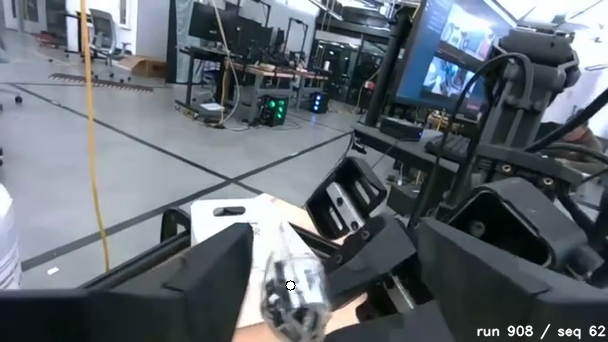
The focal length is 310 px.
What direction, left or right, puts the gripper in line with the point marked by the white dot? Left.
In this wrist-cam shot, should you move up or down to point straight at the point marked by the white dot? Down.
